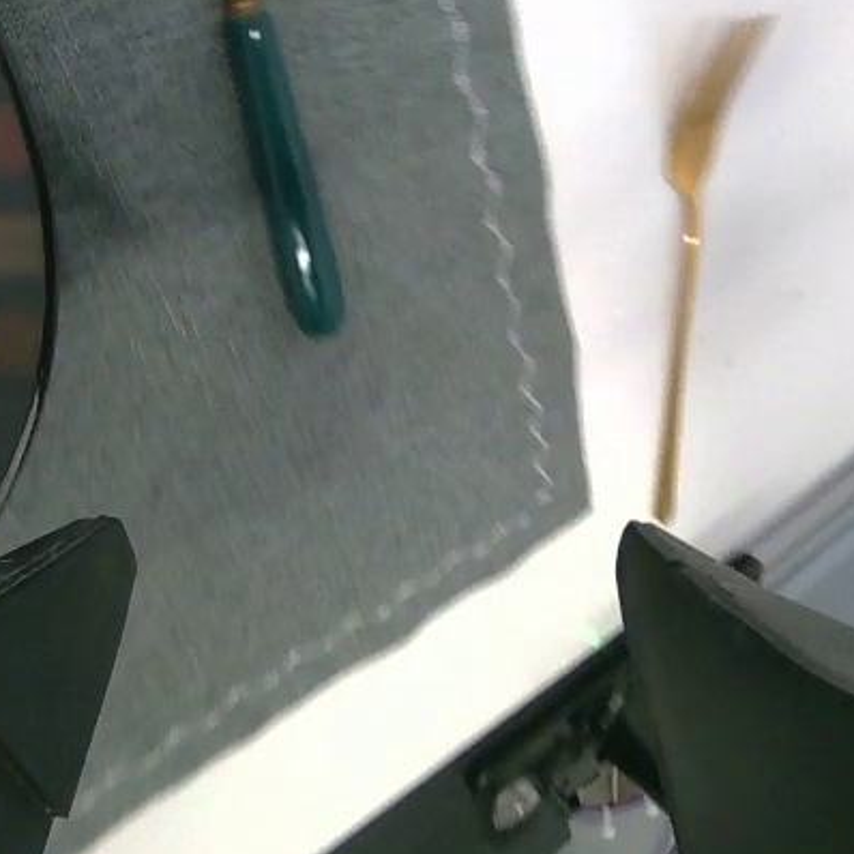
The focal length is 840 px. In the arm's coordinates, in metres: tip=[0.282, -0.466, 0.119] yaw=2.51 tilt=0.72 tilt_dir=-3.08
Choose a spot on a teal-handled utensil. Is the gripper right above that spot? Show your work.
Teal-handled utensil: pixel (284, 177)
Spot straight below the gripper: (174, 365)
Offset right in the image ~ 0.032 m
Offset up in the image ~ 0.047 m
Image right, in the arm's axes = (cos(yaw), sin(yaw)) = (cos(2.51), sin(2.51)) = (-0.807, 0.590)
Image up, in the arm's axes = (-sin(yaw), cos(yaw)) = (-0.590, -0.807)
Move = offset right * image right + offset up * image up = 0.032 * (-0.807, 0.590) + 0.047 * (-0.590, -0.807) = (-0.054, -0.019) m
Goal = tip + move = (0.282, -0.466) + (-0.054, -0.019) = (0.228, -0.485) m
Distance to move = sqrt((-0.054)**2 + (-0.019)**2) = 0.057 m
Lined up (within 0.02 m)? 0.057 >= 0.02, so no
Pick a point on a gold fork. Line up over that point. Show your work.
Gold fork: pixel (683, 305)
Spot straight below the gripper: (174, 365)
Offset right in the image ~ 0.206 m
Offset up in the image ~ -0.016 m, after correcting for the viewing angle (in raw pixels, the point is above the landing spot)
Image right, in the arm's axes = (cos(yaw), sin(yaw)) = (cos(2.51), sin(2.51)) = (-0.807, 0.590)
Image up, in the arm's axes = (-sin(yaw), cos(yaw)) = (-0.590, -0.807)
Move = offset right * image right + offset up * image up = 0.206 * (-0.807, 0.590) + (-0.016) * (-0.590, -0.807) = (-0.157, 0.134) m
Goal = tip + move = (0.282, -0.466) + (-0.157, 0.134) = (0.125, -0.332) m
Distance to move = sqrt((-0.157)**2 + 0.134**2) = 0.206 m
Lined up already (within 0.02 m)? 0.206 >= 0.02, so no
